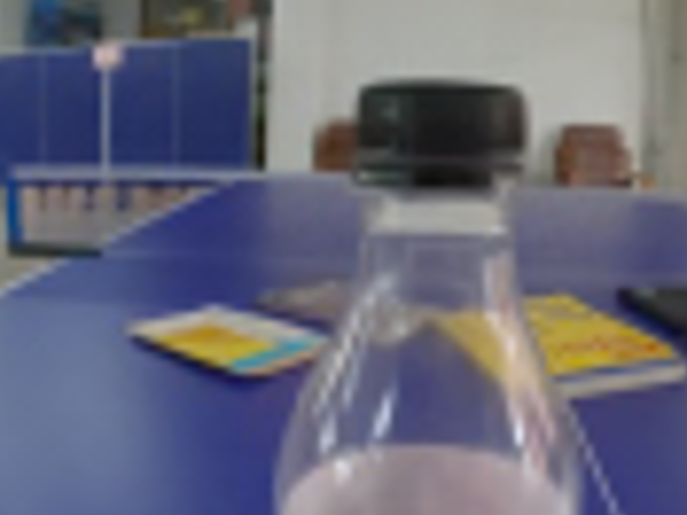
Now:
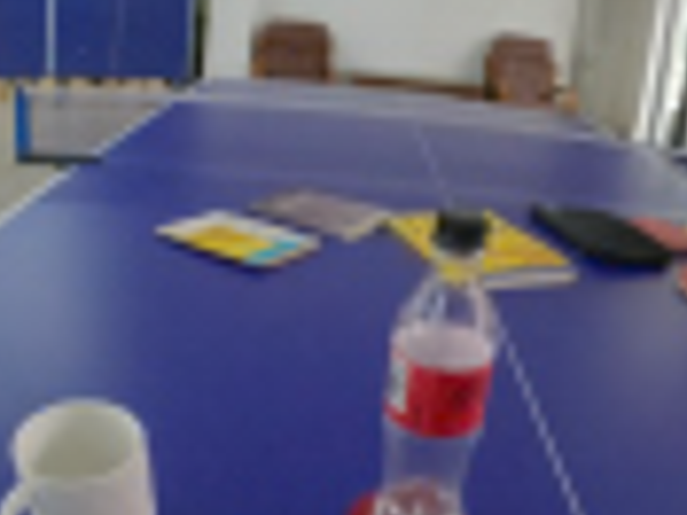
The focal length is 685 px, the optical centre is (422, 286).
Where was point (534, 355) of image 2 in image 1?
[640, 494]
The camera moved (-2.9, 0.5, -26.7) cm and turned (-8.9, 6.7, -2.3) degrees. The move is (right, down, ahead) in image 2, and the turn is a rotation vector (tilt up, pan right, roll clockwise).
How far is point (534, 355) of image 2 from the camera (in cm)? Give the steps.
Same point in image 1: (640, 494)
Lens distortion: too large to triangulate
Depth by eye ≈ 77.1 cm
